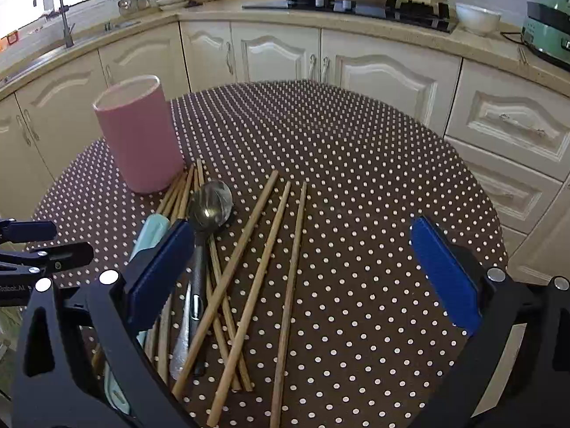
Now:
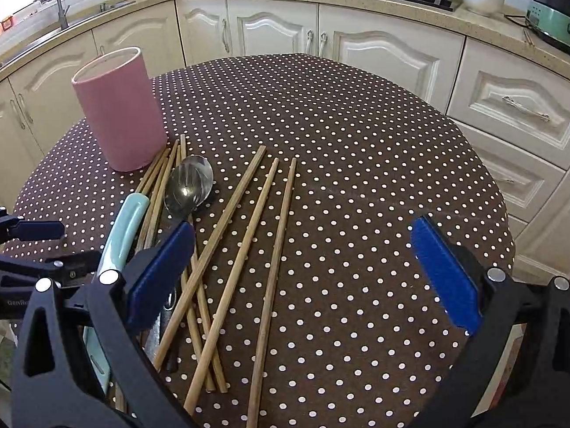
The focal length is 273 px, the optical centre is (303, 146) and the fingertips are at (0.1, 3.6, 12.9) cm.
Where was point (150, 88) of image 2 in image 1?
[168, 116]
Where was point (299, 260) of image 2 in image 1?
[313, 272]
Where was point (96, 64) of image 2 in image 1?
[116, 91]
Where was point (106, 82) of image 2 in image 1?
[127, 110]
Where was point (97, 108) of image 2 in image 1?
[117, 134]
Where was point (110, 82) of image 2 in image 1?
[132, 109]
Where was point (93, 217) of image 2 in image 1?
[115, 236]
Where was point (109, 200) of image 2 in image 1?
[130, 220]
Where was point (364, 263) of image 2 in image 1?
[370, 274]
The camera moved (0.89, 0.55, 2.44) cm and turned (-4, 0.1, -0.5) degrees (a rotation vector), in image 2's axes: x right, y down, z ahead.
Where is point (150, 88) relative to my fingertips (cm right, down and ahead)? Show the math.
Match in image 1: (168, 116)
Lens distortion: too large to triangulate
Estimated depth ≈ 22.1 cm
Right of the camera ≈ -14.3 cm
Down from the camera ≈ -5.4 cm
From the fingertips = (right, down, depth) − fingertips = (-14.3, -5.4, 22.1) − (0.1, 3.6, 12.9) = (-14.4, -9.0, 9.2) cm
Between the fingers? no
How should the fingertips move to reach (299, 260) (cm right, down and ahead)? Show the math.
Match in image 1: (313, 272)
Lens distortion: too large to triangulate
Estimated depth ≈ 17.1 cm
Right of the camera ≈ -0.3 cm
Down from the camera ≈ 7.6 cm
From the fingertips = (right, down, depth) − fingertips = (-0.3, 7.6, 17.1) − (0.1, 3.6, 12.9) = (-0.4, 4.0, 4.2) cm
Between the fingers? no
